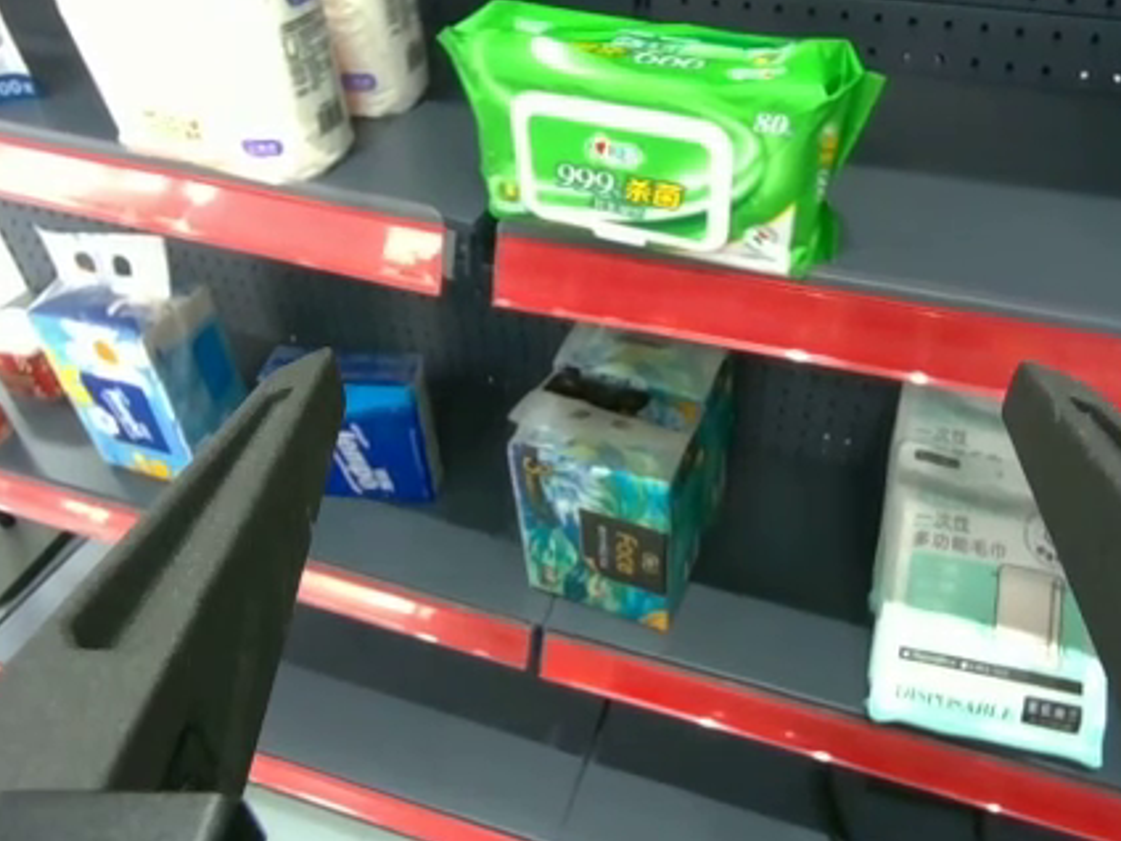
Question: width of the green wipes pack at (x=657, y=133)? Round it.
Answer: 11 cm

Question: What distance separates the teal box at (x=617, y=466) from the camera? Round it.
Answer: 70 cm

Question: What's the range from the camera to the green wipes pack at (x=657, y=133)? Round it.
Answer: 43 cm

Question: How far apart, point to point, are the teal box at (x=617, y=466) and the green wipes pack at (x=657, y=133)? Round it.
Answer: 32 cm

